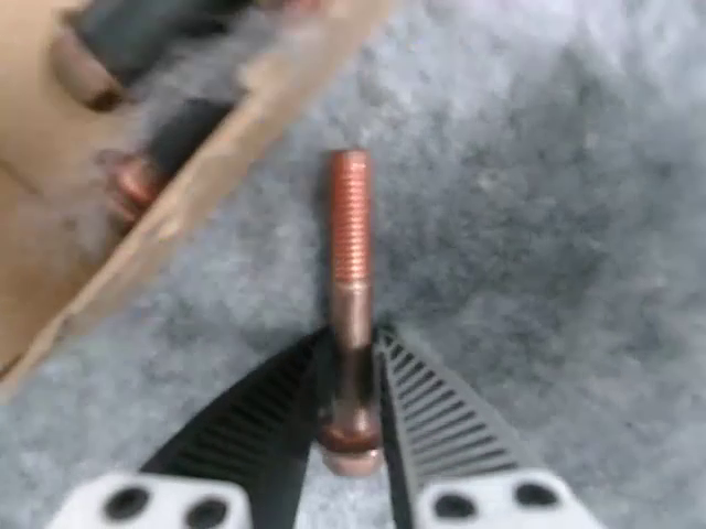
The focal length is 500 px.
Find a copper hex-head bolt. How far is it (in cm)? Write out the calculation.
Position in the image: (349, 435)
Opposite edges: (339, 151), (351, 475)
Size in pixels = sqrt((351 - 339)**2 + (475 - 151)**2) = 324 px
Physical size ~ 7.4 cm
Distance from the camera = focal length * physical size / size in pixels = 500 * 7.4 / 324 = 11.4 cm
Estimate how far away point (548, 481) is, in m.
0.072
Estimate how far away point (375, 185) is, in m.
0.112
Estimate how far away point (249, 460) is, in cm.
8.4
